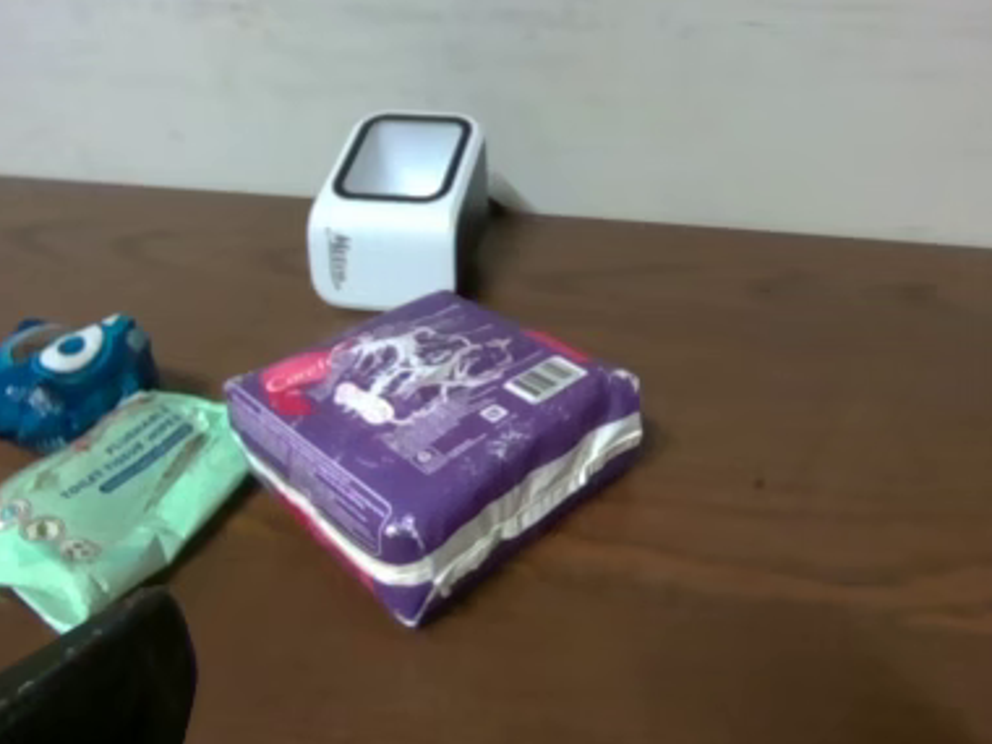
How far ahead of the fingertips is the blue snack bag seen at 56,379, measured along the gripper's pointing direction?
0.237 m
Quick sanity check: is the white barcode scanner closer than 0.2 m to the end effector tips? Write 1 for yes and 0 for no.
0
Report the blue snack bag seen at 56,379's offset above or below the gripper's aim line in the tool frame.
down 0.089 m
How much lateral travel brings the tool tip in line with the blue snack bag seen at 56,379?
left 0.225 m
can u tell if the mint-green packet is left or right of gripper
left
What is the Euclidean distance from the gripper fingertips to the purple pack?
0.221 m
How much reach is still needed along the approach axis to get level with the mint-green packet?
0.178 m
